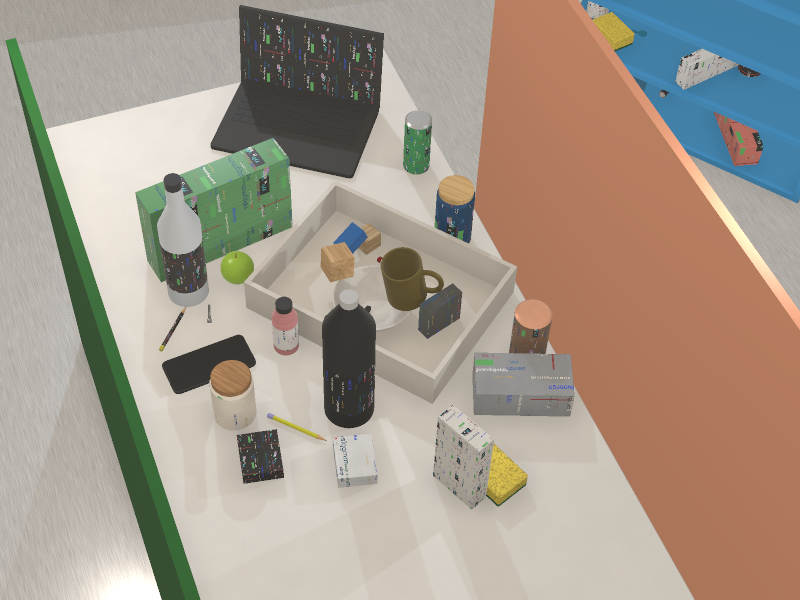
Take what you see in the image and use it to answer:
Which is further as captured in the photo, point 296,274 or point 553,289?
point 553,289

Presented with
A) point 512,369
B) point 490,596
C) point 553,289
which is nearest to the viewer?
point 490,596

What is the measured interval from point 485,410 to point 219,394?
46.3 centimetres

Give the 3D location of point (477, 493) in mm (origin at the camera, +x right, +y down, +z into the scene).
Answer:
(128, 319, 2309)

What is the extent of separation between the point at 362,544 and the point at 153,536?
1.321ft

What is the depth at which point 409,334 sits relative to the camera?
2560 mm

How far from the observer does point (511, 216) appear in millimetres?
3364

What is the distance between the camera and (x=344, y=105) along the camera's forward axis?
9.562 ft

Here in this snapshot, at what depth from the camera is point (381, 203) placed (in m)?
2.66

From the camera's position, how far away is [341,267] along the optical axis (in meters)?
2.56

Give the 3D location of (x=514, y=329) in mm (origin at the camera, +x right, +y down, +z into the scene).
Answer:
(202, 52, 2469)

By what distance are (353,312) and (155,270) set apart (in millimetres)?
558

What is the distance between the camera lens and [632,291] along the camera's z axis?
2.81 m

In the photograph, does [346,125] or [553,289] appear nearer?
[346,125]

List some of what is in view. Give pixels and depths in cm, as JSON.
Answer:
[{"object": "box", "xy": [462, 456], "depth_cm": 225.1}, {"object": "cube", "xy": [371, 239], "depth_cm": 265.2}]

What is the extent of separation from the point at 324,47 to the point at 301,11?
143.0 cm

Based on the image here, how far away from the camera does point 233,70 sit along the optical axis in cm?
404.7

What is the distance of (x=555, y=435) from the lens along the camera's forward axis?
243.5cm
